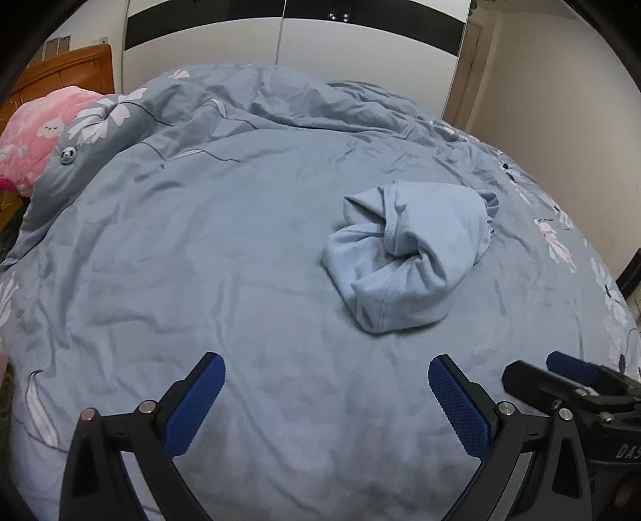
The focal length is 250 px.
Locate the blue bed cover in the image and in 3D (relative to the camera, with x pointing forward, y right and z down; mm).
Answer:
(200, 249), at (218, -121, -31)

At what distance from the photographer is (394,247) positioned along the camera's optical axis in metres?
0.189

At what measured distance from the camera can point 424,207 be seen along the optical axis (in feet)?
0.632

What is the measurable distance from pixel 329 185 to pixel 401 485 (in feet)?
1.143

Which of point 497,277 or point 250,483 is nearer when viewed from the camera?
point 250,483

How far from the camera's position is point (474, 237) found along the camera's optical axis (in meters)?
0.192

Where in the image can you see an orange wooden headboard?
[64,76]

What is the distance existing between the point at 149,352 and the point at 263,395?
0.098 meters

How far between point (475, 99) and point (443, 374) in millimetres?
3653

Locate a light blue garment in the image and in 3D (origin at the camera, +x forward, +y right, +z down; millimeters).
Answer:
(408, 252), at (184, 66, -22)

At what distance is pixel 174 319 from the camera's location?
0.554ft

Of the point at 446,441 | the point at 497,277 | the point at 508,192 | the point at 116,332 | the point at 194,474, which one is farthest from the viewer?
the point at 508,192

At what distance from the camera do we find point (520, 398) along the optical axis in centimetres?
14.1

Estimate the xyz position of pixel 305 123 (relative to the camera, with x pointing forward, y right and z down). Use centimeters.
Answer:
(50.6, -4.4, -37.9)

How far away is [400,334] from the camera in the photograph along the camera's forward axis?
0.597 feet

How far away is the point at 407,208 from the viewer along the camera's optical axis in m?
0.187

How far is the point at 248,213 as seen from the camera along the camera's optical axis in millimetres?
263

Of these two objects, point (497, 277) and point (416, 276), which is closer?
point (416, 276)

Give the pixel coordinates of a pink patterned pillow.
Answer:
(36, 136)

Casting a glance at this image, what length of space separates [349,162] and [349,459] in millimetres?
418

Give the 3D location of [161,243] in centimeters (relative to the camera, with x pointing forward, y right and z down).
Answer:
(21.7, -17.2, -4.0)
